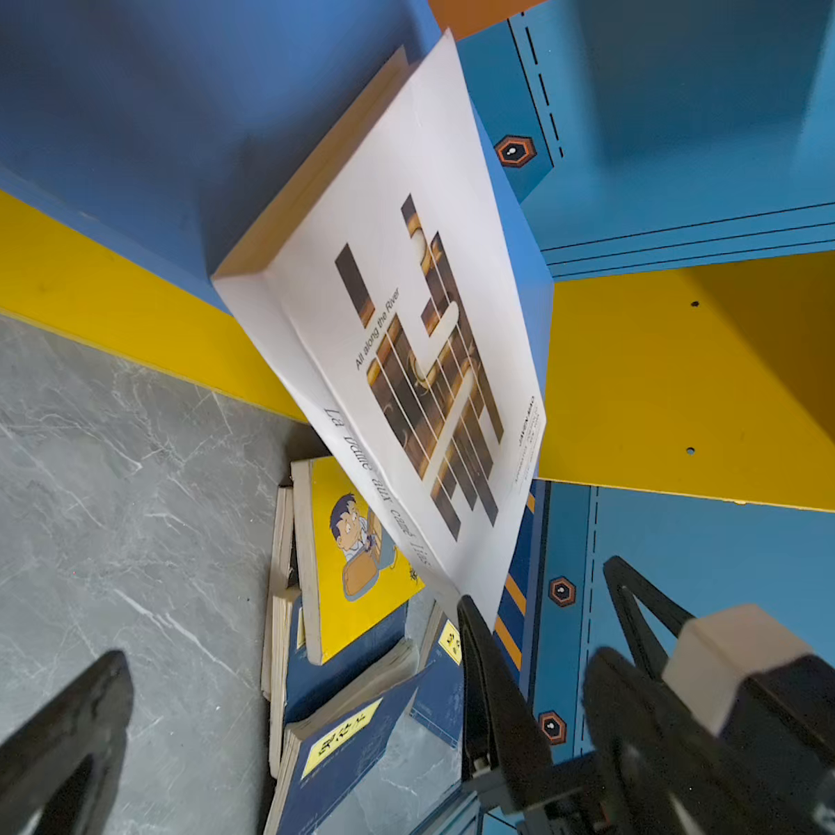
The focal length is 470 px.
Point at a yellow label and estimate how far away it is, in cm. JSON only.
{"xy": [357, 723], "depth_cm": 41.0}
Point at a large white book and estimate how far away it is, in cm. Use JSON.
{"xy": [366, 285], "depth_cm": 17.2}
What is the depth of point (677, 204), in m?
0.528
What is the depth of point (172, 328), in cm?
28.2
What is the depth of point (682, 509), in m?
0.732
